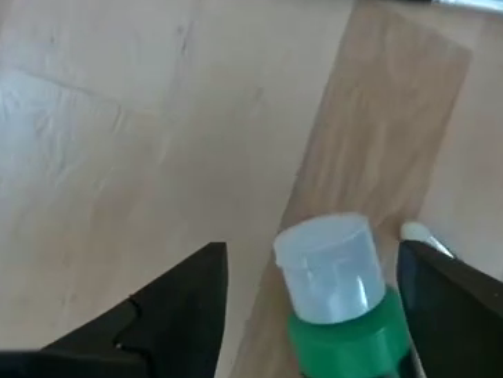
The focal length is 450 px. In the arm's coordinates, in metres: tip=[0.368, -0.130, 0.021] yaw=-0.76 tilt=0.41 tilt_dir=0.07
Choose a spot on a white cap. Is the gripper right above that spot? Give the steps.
White cap: at (326, 255)
Where the gripper would land: (319, 263)
Offset right in the image ≈ 0.002 m
Offset up in the image ≈ 0.002 m
Image right, in the arm's axes = (cos(yaw), sin(yaw)) = (cos(-0.76), sin(-0.76)) = (0.725, -0.689)
Image up, in the arm's axes = (-sin(yaw), cos(yaw)) = (0.689, 0.725)
Move = offset right × image right + offset up × image up = 0.002 × (0.725, -0.689) + 0.002 × (0.689, 0.725) = (0.003, 0.000) m
New position = tip + move = (0.368, -0.130) + (0.003, 0.000) = (0.371, -0.130) m
Distance to move = √(0.003² + 0.000²) = 0.003 m
Lined up (within 0.02 m)? 0.003 < 0.02, so yes
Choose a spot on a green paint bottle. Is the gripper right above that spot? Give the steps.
Green paint bottle: at (348, 331)
Where the gripper would land: (319, 263)
Offset right in the image ≈ 0.007 m
Offset up in the image ≈ -0.018 m
Image right, in the arm's axes = (cos(yaw), sin(yaw)) = (cos(-0.76), sin(-0.76)) = (0.725, -0.689)
Image up, in the arm's axes = (-sin(yaw), cos(yaw)) = (0.689, 0.725)
Move = offset right × image right + offset up × image up = 0.007 × (0.725, -0.689) + (-0.018) × (0.689, 0.725) = (-0.007, -0.018) m
New position = tip + move = (0.368, -0.130) + (-0.007, -0.018) = (0.361, -0.148) m
Distance to move = √((-0.007)² + (-0.018)²) = 0.019 m
Lined up (within 0.02 m)? 0.019 < 0.02, so yes
